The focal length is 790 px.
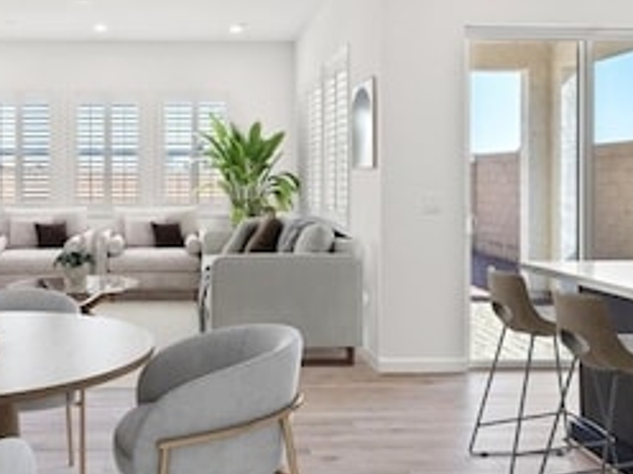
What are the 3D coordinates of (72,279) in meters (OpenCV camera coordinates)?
(-1.78, 0.30, 5.57)

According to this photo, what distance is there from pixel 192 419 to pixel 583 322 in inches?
57.7

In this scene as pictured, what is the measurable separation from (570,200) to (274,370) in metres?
3.93

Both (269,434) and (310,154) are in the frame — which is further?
(310,154)

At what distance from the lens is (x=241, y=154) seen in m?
8.36

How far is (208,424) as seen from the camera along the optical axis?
2.07 meters

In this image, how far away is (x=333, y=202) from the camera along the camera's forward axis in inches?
287

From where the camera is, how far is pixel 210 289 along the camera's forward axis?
5.31 meters

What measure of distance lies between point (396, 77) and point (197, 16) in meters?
3.18

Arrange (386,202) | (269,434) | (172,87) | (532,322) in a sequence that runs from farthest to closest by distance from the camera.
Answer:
(172,87)
(386,202)
(532,322)
(269,434)

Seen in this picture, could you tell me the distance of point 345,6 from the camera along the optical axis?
248 inches

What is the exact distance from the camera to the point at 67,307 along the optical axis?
3.02 metres

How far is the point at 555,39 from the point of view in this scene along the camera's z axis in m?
5.38

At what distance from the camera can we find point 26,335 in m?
2.40

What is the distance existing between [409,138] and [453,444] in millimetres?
2041

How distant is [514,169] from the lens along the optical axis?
5.57m

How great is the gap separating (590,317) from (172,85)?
6.94m

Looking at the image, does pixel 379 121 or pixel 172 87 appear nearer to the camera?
pixel 379 121

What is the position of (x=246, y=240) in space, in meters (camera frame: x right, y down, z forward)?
(-0.58, 0.02, 6.27)

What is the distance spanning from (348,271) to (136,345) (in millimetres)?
3175

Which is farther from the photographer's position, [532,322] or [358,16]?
[358,16]

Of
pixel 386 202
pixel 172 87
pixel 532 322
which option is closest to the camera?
pixel 532 322

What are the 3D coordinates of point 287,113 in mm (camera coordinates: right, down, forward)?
(-373, -1464, 9202)
